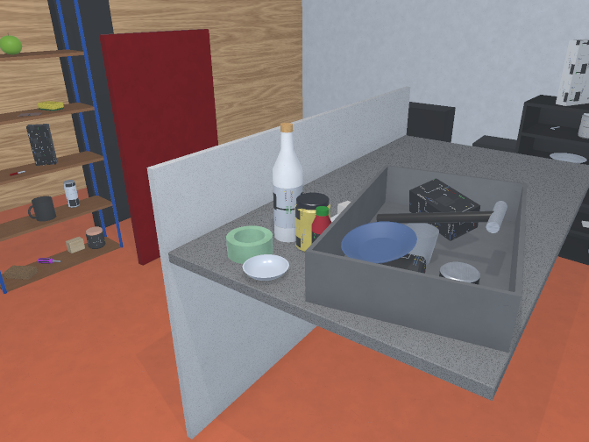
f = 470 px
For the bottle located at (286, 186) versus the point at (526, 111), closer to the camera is the bottle located at (286, 186).
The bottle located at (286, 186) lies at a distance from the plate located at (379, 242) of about 29 centimetres.
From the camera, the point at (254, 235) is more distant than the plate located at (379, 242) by 19 centimetres.
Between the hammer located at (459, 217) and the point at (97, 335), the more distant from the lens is the point at (97, 335).
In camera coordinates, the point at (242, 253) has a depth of 113 centimetres.
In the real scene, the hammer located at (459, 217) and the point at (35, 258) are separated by 226 centimetres, point to point.
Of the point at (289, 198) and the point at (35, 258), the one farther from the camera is the point at (35, 258).
